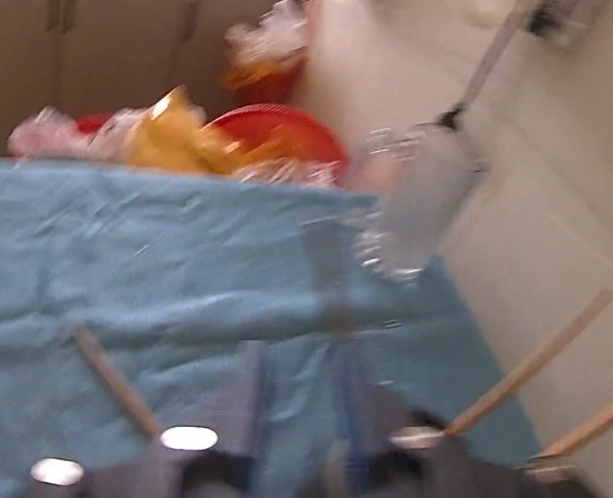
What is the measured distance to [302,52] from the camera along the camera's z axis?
1.15 meters

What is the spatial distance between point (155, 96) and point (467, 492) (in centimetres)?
141.8

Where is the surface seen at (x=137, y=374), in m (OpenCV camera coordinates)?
(-0.120, 0.090, 0.286)

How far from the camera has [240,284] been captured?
0.38 meters

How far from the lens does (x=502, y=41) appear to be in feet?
1.73

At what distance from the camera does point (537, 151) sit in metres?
0.50

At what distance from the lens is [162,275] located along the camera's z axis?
358mm

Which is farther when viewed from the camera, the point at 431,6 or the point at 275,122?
the point at 275,122

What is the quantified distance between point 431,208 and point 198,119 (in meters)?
0.53

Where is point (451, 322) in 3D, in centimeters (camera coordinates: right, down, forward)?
(15.2, 7.7, 43.7)

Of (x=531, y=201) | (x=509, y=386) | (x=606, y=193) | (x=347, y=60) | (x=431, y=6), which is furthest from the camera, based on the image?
(x=347, y=60)

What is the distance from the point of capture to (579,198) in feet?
1.46

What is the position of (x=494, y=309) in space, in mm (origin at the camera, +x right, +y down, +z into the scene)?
(262, 86, 568)

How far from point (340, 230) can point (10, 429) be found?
37.9 cm

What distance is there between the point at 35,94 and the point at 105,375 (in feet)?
4.09

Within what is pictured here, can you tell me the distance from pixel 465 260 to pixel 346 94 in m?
0.51

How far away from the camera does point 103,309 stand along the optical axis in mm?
312

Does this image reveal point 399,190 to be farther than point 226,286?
Yes

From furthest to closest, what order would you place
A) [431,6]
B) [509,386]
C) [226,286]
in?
[431,6] > [226,286] > [509,386]

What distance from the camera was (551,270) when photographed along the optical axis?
0.48 metres

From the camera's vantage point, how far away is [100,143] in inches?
27.76

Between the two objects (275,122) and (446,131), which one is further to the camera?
(275,122)

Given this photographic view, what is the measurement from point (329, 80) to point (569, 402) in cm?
87.4
